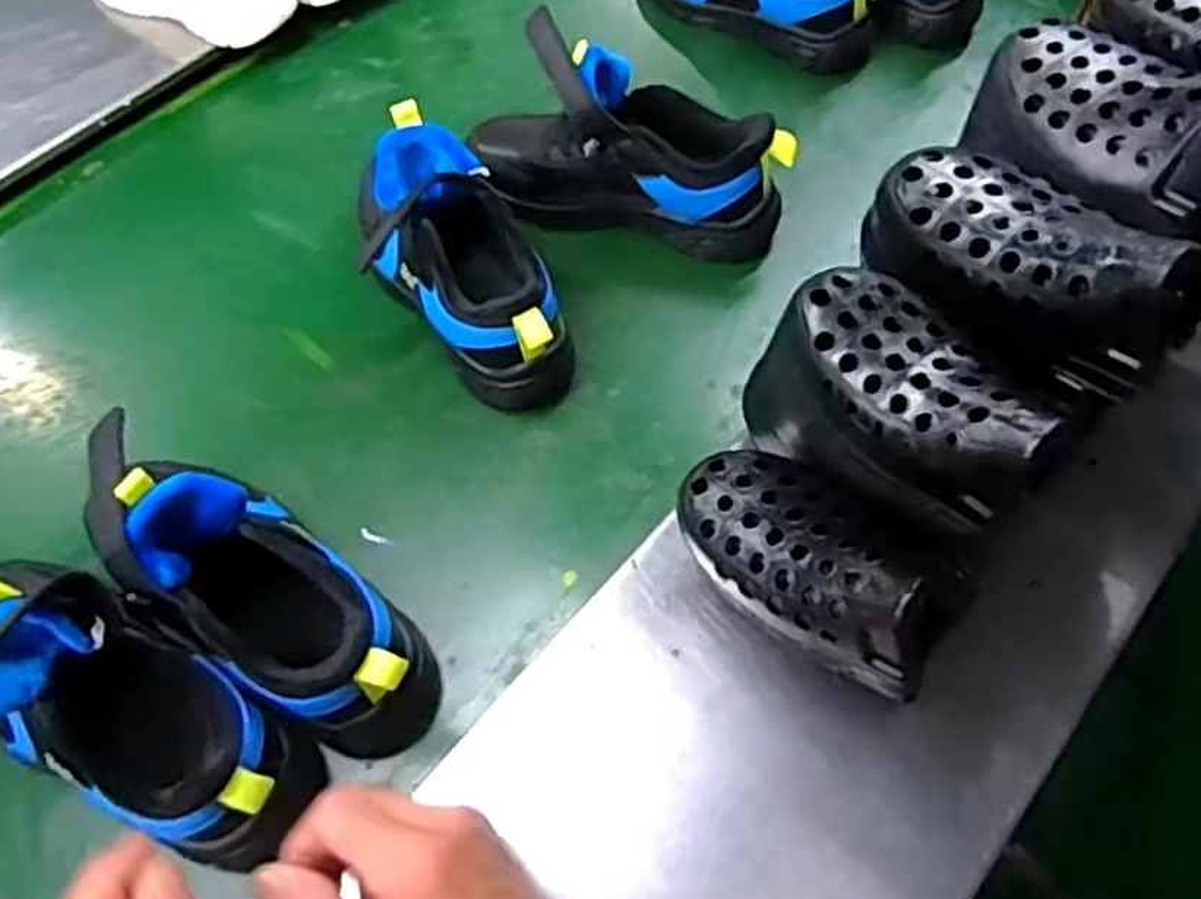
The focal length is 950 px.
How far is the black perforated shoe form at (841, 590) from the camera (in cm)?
44.3
